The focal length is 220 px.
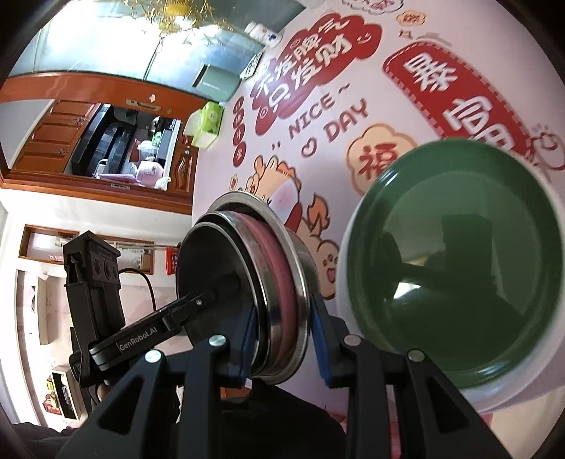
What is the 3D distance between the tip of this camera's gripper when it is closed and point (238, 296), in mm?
59

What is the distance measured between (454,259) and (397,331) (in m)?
0.072

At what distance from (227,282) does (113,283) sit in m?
0.130

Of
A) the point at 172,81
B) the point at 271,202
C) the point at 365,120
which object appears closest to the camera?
the point at 365,120

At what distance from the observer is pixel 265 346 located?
0.112 metres

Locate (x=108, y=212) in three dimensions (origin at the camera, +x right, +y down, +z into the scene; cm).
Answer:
(-125.8, -22.2, 116.2)

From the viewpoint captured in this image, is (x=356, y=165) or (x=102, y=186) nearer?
(x=356, y=165)

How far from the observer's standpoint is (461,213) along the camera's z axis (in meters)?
0.115

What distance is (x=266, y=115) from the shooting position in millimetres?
380

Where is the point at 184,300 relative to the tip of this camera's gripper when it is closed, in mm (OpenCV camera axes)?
(-78, 8, 22)

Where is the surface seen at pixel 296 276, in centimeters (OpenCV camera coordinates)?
(0.7, 1.8, 11.1)

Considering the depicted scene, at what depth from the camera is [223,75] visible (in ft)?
1.653

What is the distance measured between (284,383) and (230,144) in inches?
20.74

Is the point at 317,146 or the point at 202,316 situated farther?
the point at 317,146

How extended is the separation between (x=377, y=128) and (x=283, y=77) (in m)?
0.292

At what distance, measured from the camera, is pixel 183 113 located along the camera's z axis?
698 millimetres

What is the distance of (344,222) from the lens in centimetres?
22.6

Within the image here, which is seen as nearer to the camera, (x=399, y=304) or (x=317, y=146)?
(x=399, y=304)

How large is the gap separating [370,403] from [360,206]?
0.137 meters

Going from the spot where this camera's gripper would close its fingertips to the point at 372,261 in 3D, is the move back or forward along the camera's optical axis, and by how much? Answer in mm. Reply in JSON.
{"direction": "forward", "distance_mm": 34}

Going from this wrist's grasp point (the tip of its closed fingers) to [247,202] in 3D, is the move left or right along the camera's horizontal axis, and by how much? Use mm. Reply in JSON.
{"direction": "left", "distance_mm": 25}

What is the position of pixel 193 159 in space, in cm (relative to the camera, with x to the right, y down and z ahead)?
(-74.5, -69.6, 158.0)

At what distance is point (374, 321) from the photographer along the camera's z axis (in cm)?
15.7

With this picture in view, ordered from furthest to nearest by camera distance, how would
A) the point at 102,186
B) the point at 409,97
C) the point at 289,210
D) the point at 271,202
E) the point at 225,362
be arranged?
the point at 102,186 → the point at 271,202 → the point at 289,210 → the point at 409,97 → the point at 225,362

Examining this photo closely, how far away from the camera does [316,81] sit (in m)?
0.279

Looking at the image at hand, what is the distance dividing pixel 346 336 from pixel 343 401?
0.189 m

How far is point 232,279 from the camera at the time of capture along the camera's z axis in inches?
6.80
